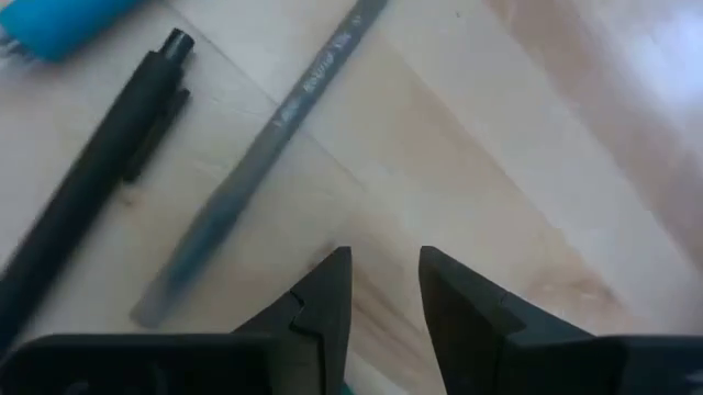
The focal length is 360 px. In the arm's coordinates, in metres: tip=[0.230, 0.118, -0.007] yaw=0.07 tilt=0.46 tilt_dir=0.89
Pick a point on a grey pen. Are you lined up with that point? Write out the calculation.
Grey pen: at (264, 165)
Going straight down, the gripper lands at: (372, 253)
Gap right in the picture: about -0.035 m
Gap up in the picture: about 0.029 m
Picture right, in the arm's axes = (cos(yaw), sin(yaw)) = (cos(0.07), sin(0.07)) = (0.998, 0.070)
Picture up, in the arm's axes = (-sin(yaw), cos(yaw)) = (-0.070, 0.998)
Move = gap right * picture right + gap up * picture up = -0.035 * (0.998, 0.070) + 0.029 * (-0.070, 0.998) = (-0.037, 0.026) m
Target = tip + move = (0.230, 0.118) + (-0.037, 0.026) = (0.193, 0.144) m
Distance to move = sqrt((-0.037)^2 + 0.026^2) = 0.045 m
Lined up (within 0.02 m)? 0.045 >= 0.02, so no
